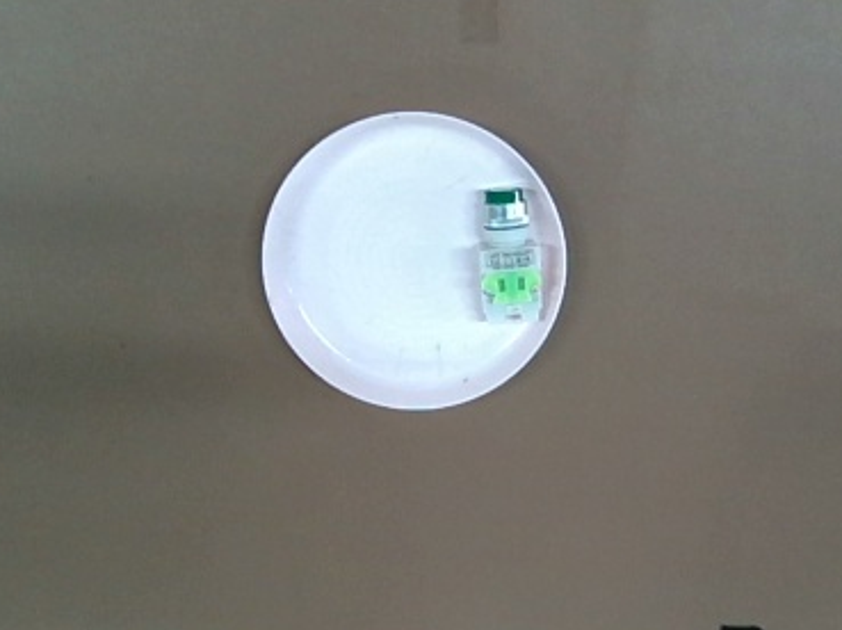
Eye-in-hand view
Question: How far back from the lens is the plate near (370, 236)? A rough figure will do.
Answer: about 548 mm

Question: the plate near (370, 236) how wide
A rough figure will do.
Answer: about 185 mm

